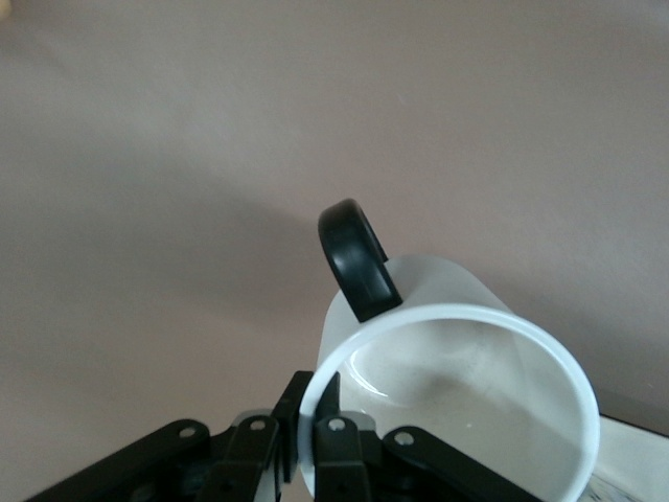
Someone ordered these by distance from the lens, farthest first: the cup, then the black handle. Is that wrong or correct?

correct

Were both items moved onto the same ray from the camera without changing their distances, which would be the occluded one, the black handle or the cup?

the cup

If a gradient fades the image to black at its bottom edge, which of the cup or the black handle would be dimmed more?

the cup

